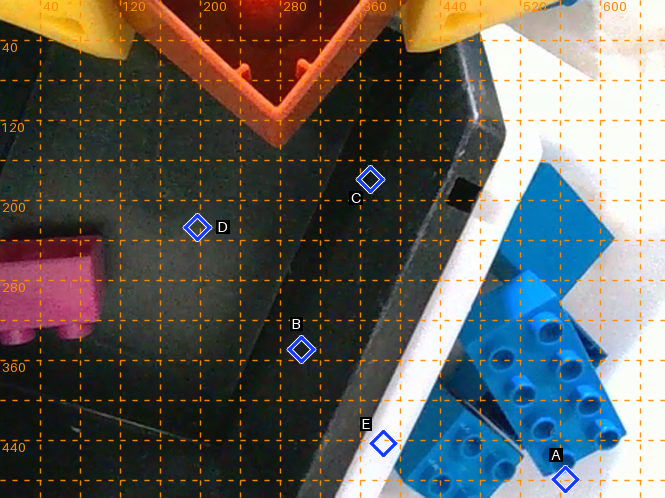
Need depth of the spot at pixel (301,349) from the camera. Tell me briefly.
168 mm.
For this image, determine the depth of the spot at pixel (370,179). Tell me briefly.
169 mm.
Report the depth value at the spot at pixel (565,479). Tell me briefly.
223 mm or so.
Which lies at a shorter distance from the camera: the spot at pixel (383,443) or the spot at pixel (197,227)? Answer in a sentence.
The spot at pixel (383,443) is in front.
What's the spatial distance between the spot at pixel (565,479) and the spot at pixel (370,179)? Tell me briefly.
Roughly 140 mm.
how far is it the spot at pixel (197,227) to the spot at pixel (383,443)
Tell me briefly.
approx 93 mm
